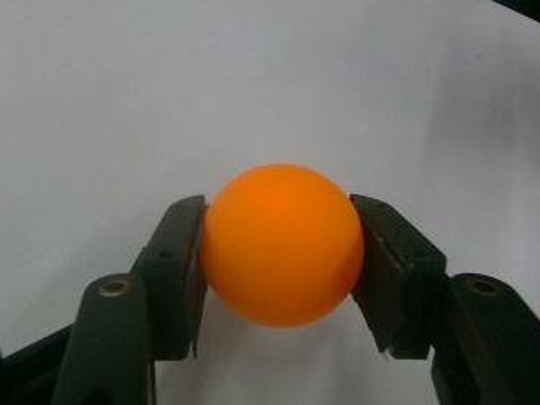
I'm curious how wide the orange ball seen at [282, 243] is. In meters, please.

Approximately 0.033 m.

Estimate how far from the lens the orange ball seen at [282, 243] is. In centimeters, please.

Looks like 6.9 cm.

